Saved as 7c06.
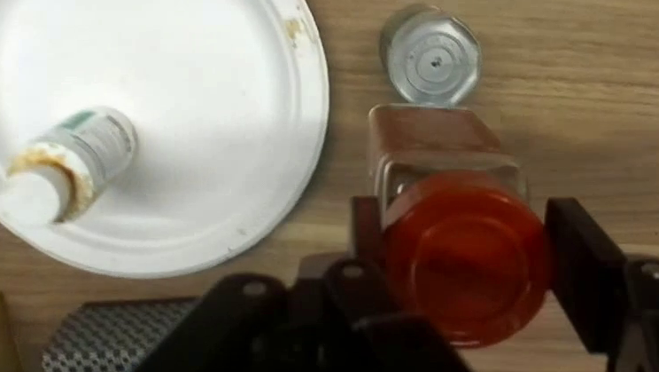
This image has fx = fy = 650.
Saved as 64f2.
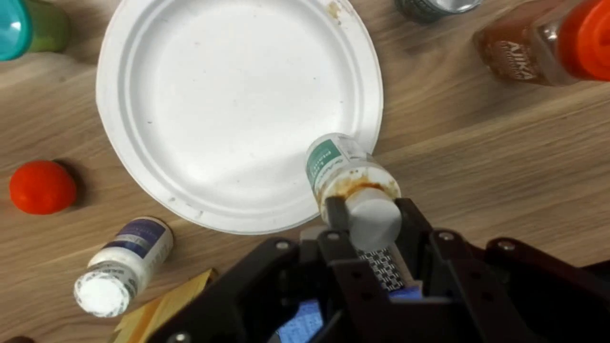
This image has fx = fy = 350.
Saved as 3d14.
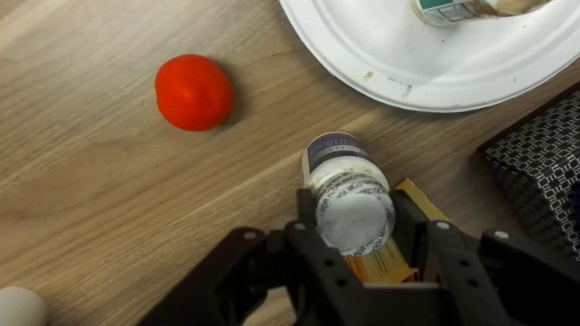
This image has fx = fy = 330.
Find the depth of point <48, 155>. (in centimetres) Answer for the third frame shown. roughly 23.0 centimetres
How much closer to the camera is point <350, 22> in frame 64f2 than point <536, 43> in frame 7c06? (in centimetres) 11.3 centimetres
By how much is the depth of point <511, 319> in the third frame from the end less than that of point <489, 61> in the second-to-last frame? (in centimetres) 10.8 centimetres
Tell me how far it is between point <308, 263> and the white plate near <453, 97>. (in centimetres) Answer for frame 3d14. roughly 15.8 centimetres
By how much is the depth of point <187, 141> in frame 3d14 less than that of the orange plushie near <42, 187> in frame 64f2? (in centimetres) 4.2 centimetres
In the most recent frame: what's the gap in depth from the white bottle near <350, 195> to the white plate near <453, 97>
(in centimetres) roughly 5.2 centimetres
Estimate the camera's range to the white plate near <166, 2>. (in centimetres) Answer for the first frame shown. roughly 35.6 centimetres
